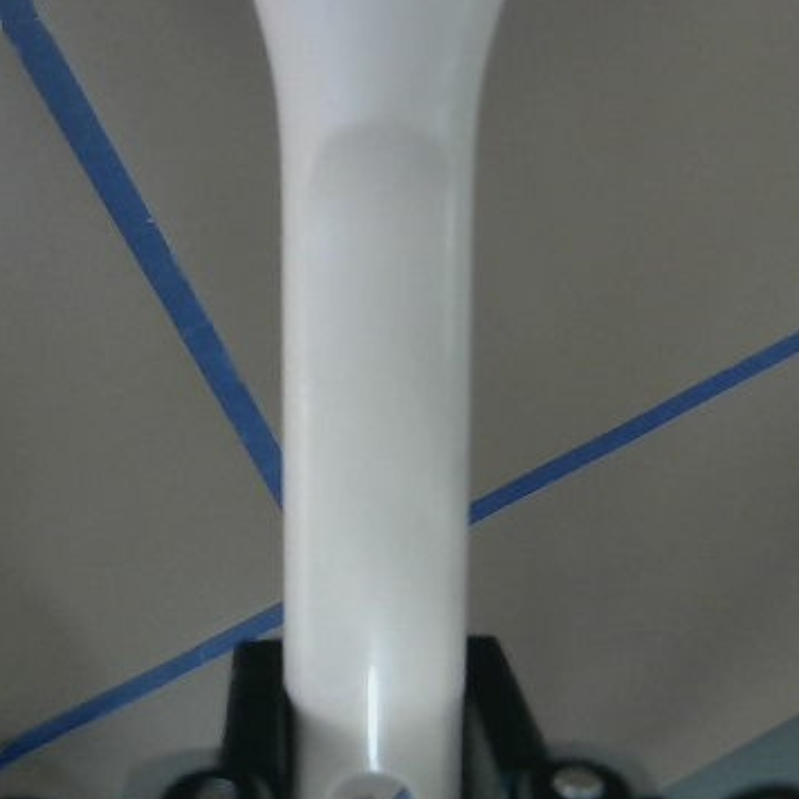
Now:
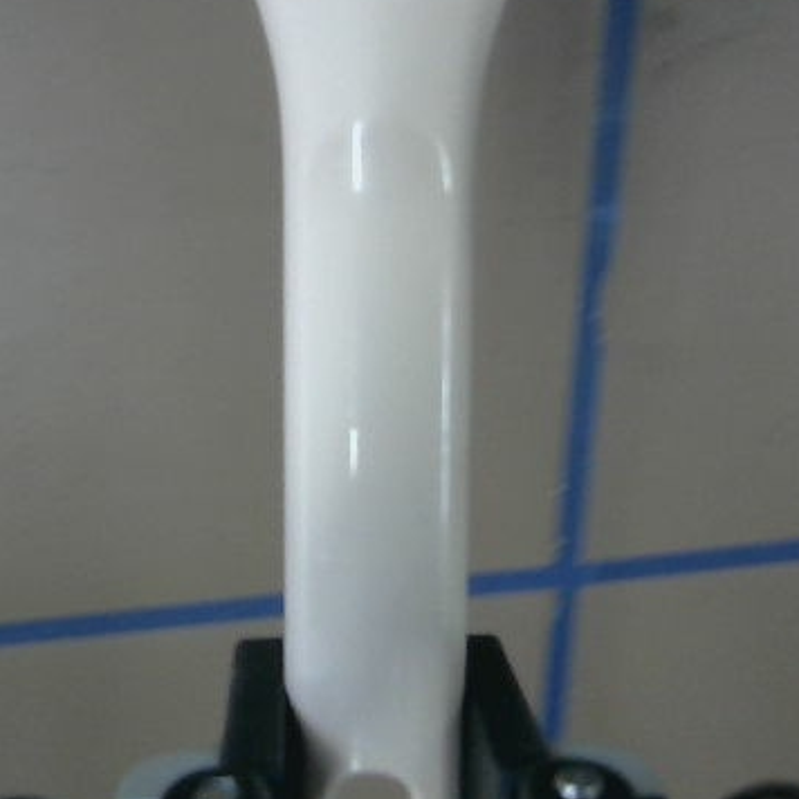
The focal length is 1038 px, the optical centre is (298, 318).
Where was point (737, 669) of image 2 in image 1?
out of view
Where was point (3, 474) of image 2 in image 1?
out of view
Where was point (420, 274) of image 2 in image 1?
moved
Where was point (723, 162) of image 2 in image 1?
out of view
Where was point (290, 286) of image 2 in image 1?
moved
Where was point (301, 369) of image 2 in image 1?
moved
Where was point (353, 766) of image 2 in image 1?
moved
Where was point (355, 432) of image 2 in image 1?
moved
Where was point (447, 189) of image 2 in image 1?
moved
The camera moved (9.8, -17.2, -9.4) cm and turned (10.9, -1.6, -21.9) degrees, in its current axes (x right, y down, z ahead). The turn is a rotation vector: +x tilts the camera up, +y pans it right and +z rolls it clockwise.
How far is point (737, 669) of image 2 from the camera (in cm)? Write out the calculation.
In image 1: out of view, so can't triangulate
Depth ≈ 40.7 cm
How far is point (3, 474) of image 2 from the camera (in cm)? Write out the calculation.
In image 1: out of view, so can't triangulate
Depth ≈ 34.3 cm
